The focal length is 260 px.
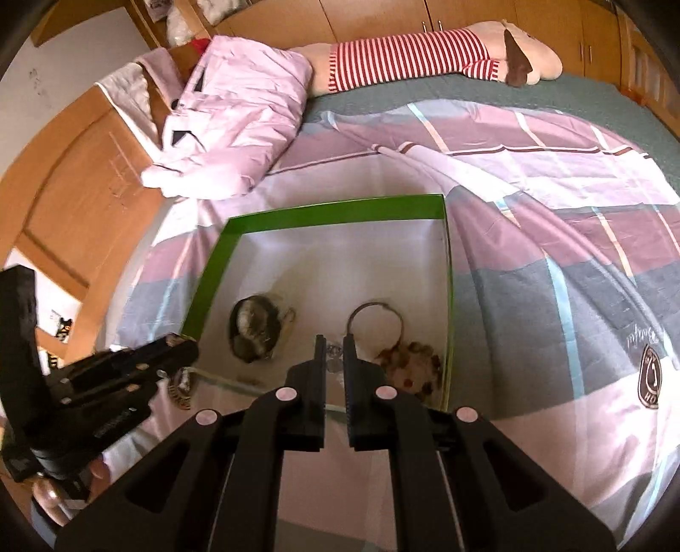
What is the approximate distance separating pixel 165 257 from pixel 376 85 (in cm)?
78.3

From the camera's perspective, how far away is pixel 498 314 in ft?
0.743

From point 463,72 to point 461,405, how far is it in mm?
875

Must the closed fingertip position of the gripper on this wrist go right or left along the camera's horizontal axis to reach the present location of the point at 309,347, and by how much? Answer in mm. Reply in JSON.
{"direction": "left", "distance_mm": 31}

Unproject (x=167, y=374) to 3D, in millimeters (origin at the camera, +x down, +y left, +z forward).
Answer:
(63, 109, 134)

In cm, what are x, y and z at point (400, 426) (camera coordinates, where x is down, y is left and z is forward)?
(4.1, -1.7, 6.1)

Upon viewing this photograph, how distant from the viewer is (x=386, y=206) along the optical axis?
0.265m

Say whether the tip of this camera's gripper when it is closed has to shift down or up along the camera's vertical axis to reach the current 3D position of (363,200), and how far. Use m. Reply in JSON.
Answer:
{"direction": "up", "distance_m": 0.117}

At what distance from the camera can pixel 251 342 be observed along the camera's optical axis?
27.5 centimetres

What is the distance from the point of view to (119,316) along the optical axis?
17.92 inches

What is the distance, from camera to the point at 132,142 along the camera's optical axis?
48.0cm

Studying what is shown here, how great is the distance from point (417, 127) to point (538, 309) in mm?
418

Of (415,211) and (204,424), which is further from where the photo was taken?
(415,211)

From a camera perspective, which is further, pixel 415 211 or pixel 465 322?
pixel 415 211

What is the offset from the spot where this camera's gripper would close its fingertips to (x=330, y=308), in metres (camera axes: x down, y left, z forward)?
(-0.001, 0.007, 0.164)

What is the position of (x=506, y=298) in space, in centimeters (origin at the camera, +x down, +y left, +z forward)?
(2.2, -17.7, 23.1)

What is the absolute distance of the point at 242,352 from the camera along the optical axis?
27.3 cm

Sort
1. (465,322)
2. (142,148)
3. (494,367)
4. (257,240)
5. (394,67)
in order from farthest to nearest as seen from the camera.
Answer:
(394,67)
(142,148)
(257,240)
(465,322)
(494,367)

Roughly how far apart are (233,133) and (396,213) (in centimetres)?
45.0

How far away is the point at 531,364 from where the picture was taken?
188 mm

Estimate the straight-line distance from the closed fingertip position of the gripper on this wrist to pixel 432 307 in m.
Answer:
0.158

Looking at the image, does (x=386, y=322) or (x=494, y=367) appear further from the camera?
(x=386, y=322)

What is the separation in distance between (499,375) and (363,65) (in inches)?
33.74

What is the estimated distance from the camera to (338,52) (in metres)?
0.610

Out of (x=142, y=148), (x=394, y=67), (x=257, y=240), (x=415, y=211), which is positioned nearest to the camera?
(x=415, y=211)

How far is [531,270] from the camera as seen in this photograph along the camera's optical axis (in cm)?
22.8

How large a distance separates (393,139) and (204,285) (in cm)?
39.4
